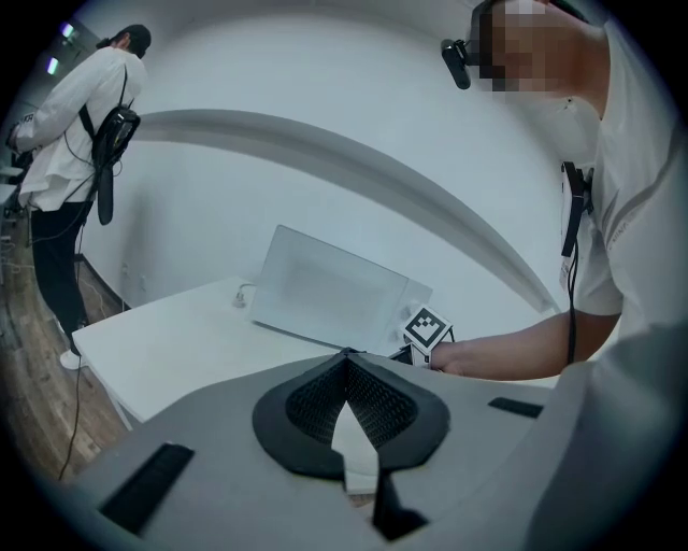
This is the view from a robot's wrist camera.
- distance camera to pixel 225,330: 30.6 cm
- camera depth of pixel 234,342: 28.9 cm
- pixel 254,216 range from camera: 73.4 cm
